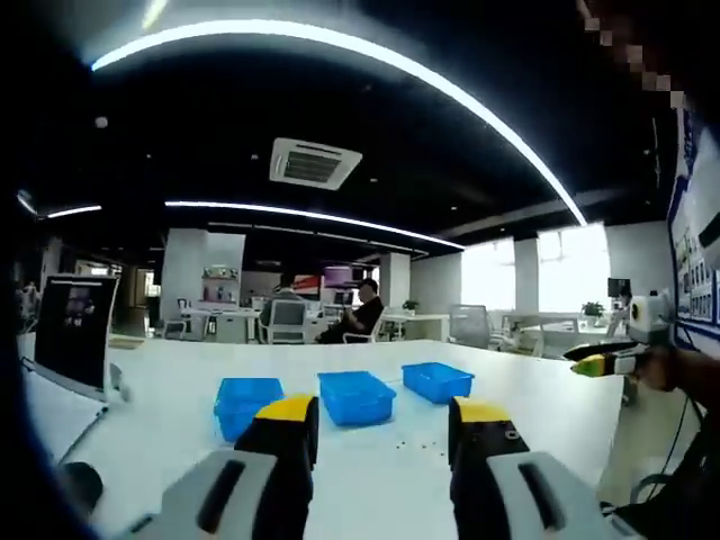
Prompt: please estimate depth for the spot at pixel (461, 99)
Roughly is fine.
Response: 50 inches

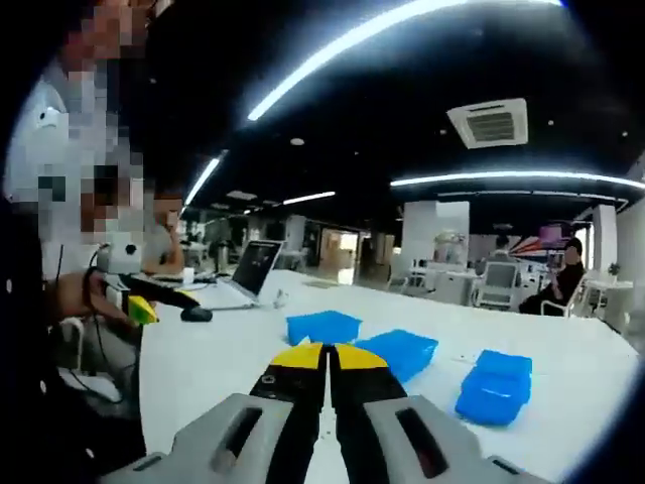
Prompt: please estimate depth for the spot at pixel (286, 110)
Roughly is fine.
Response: 92 inches

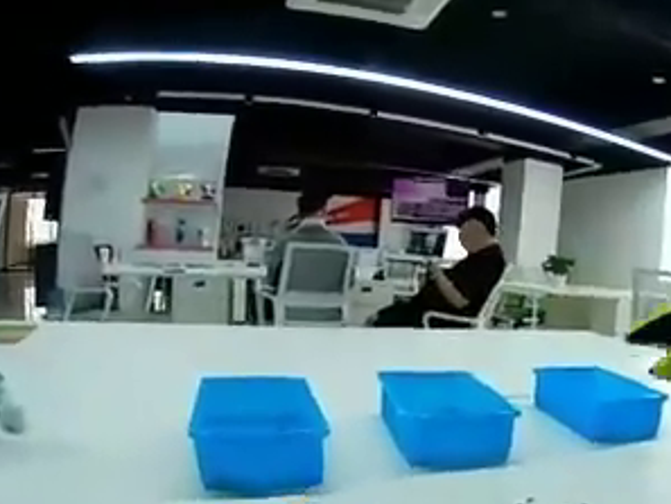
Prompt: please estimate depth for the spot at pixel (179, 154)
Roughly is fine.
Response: 161 inches

